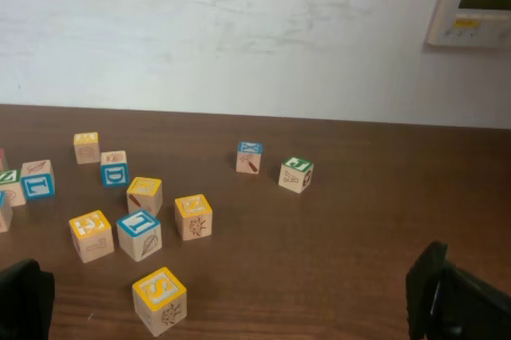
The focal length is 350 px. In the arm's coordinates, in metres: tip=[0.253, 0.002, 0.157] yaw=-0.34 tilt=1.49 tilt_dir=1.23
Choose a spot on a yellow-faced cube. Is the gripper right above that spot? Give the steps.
Yellow-faced cube: at (159, 291)
Where the gripper would land: below the picture
Offset right in the picture ≈ -0.036 m
Offset up in the picture ≈ 0.108 m
Picture right, in the arm's axes = (cos(yaw), sin(yaw)) = (cos(-0.34), sin(-0.34)) = (0.943, -0.333)
Picture up, in the arm's axes = (-sin(yaw), cos(yaw)) = (0.333, 0.943)
Move = offset right × picture right + offset up × picture up = -0.036 × (0.943, -0.333) + 0.108 × (0.333, 0.943) = (0.002, 0.114) m
Goal = tip + move = (0.253, 0.002) + (0.002, 0.114) = (0.255, 0.116) m
Length of the move = √(0.002² + 0.114²) = 0.114 m
Lined up (within 0.02 m)? 0.114 ≥ 0.02, so no
